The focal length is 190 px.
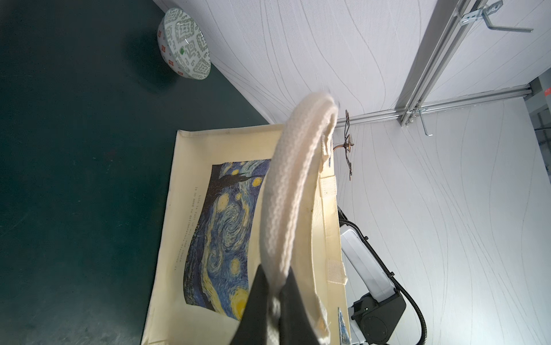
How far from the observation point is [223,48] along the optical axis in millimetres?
520

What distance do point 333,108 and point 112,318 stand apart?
0.374m

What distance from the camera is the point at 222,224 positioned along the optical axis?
0.878 ft

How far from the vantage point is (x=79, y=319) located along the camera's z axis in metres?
0.234

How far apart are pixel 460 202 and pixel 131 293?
1.007m

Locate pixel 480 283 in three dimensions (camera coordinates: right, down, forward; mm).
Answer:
(707, 360, 654)

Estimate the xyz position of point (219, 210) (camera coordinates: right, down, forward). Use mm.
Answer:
(-78, 54, 279)

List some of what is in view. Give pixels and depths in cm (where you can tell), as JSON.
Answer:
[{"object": "white rope handle", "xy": [292, 179]}, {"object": "patterned bowl", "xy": [184, 44], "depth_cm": 40.0}]

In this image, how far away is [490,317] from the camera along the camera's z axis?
24.76 inches

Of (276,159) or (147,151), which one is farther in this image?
(147,151)

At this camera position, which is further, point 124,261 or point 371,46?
point 371,46

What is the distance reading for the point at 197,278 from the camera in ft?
0.892

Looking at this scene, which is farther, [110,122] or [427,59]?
[427,59]

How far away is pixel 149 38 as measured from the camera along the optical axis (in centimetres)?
35.7

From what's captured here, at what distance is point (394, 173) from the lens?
82.0 centimetres

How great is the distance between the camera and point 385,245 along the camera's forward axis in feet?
2.572

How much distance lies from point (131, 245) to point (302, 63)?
580 mm

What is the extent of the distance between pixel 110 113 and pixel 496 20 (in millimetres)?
802
